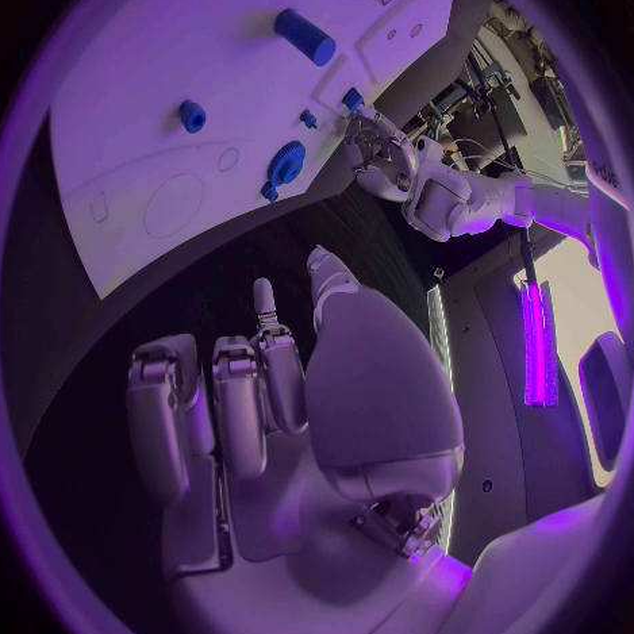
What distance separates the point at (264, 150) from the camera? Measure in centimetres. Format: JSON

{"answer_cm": 17.2}

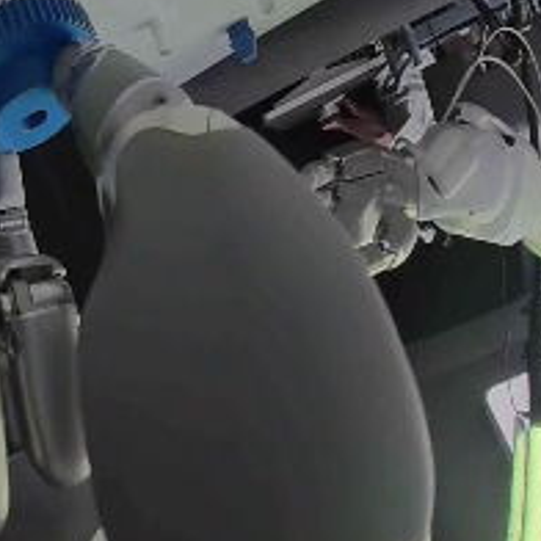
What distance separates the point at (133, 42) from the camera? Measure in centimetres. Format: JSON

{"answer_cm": 21.2}

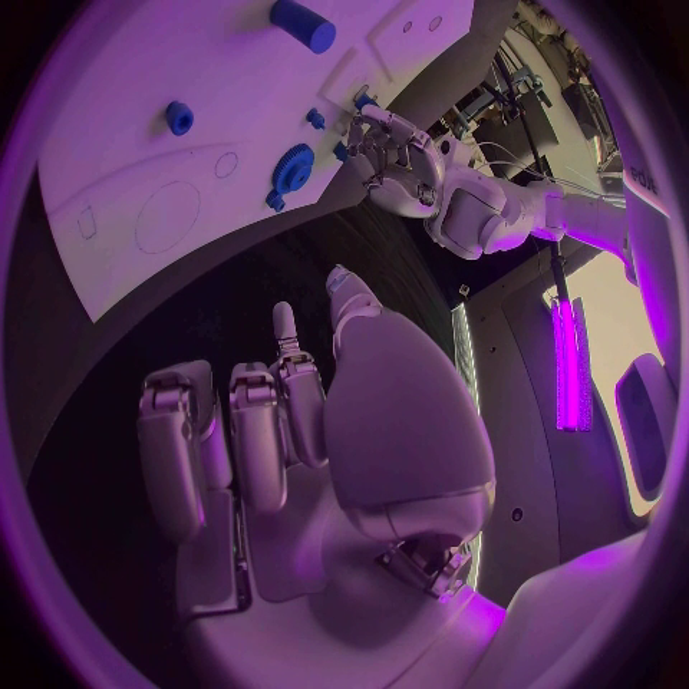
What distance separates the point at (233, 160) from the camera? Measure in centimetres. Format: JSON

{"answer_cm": 12.8}

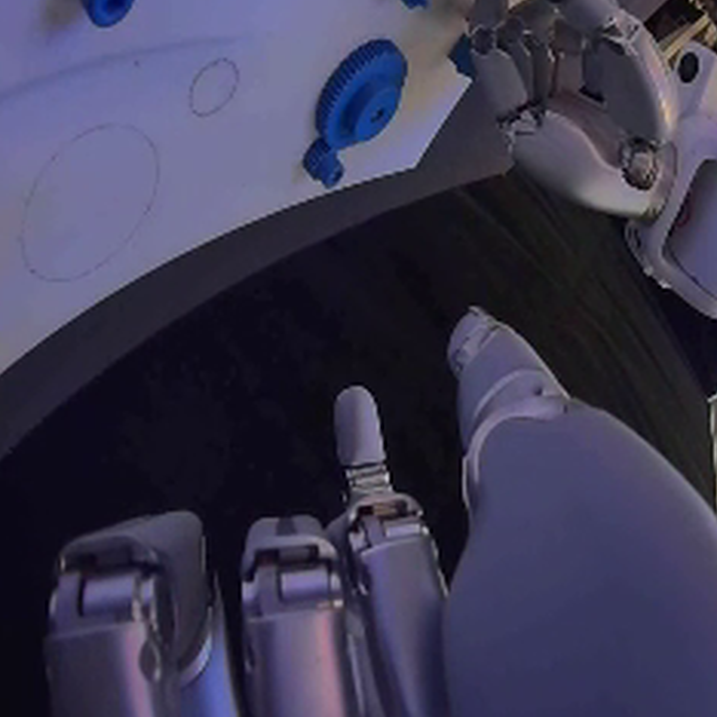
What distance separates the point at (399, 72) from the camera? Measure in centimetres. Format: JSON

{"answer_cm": 23.9}

